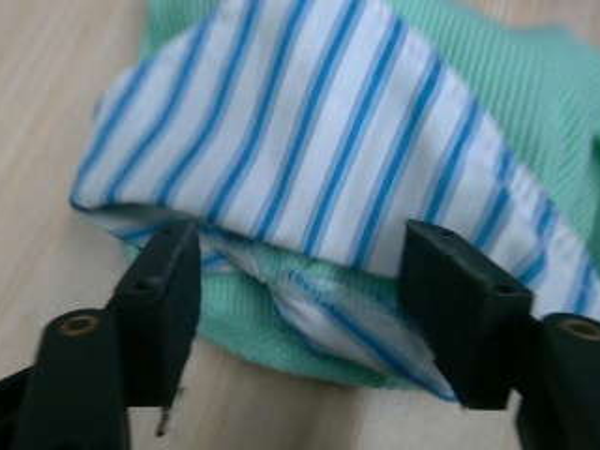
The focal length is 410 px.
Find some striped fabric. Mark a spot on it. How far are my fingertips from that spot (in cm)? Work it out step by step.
Where the fingertips would meet: at (301, 252), depth ~ 11.4 cm
Striped fabric: at (295, 130), depth ~ 11.2 cm
Forward = object depth - fingertip depth = 11.2 - 11.4 = -0.2 cm
Right of the fingertips ~ -0.2 cm
Down from the fingertips ~ -3.3 cm
Total distance = sqrt(forward**2 + right**2 + down**2) = sqrt((-0.2)**2 + (-0.2)**2 + (-3.3)**2) = 3.3 cm
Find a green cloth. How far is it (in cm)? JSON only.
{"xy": [563, 94], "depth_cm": 12.0}
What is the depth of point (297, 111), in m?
0.111
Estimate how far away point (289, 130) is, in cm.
11.2
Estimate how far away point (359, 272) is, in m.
0.104
